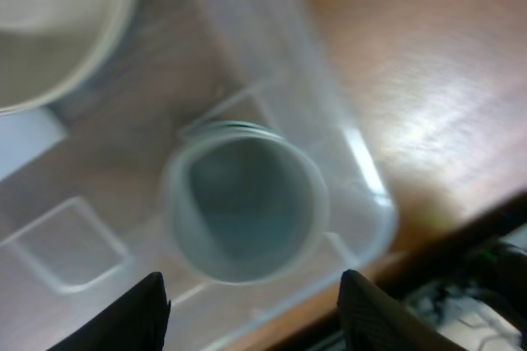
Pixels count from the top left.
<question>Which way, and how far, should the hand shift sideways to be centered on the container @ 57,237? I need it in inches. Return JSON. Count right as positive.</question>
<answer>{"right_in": -6.8}</answer>
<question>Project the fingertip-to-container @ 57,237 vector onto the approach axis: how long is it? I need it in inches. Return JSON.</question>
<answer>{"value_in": 6.0}</answer>
